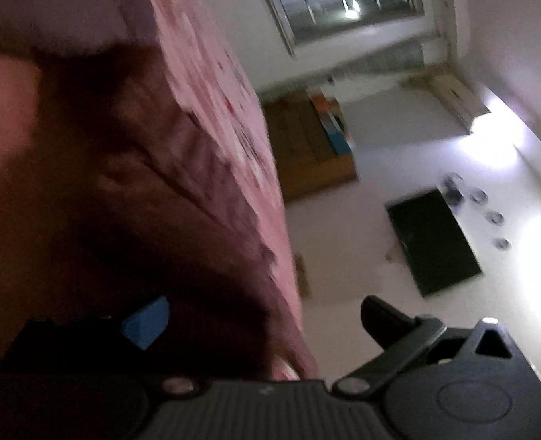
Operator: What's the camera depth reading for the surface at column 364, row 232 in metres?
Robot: Approximately 1.86 meters
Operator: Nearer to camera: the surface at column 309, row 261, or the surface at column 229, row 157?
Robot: The surface at column 229, row 157
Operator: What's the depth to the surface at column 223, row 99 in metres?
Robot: Approximately 0.80 meters
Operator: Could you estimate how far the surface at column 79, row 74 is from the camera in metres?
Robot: Approximately 0.24 meters
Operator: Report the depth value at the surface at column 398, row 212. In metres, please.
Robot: Approximately 1.77 meters
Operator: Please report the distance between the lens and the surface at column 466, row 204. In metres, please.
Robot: Approximately 1.66 meters
